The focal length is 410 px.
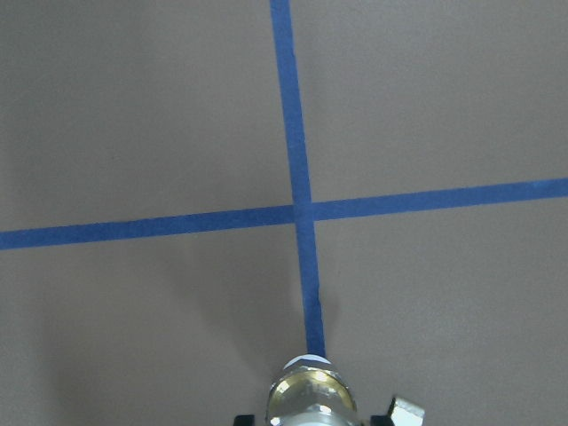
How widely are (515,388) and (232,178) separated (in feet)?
0.631

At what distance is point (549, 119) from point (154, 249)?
220 millimetres

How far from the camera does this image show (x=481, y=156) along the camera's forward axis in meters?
0.216

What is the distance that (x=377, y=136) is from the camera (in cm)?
21.7

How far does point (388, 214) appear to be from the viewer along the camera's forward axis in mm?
220

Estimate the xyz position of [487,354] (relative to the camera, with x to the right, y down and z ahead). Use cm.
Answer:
(11.1, 7.6, 22.4)

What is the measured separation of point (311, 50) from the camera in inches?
8.45

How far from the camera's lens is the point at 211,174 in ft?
0.724

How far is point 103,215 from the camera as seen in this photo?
22.4 centimetres

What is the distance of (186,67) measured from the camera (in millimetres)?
217

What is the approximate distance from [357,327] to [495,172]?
111 millimetres

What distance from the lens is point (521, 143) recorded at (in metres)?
0.215

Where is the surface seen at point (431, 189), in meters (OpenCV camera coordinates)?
(0.078, -0.013, 0.218)

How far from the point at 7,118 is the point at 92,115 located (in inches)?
1.84

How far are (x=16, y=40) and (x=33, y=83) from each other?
24mm

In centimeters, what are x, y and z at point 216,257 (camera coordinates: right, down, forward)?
(-3.7, 2.3, 22.4)

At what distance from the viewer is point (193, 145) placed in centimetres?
22.0

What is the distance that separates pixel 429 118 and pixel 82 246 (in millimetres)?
198
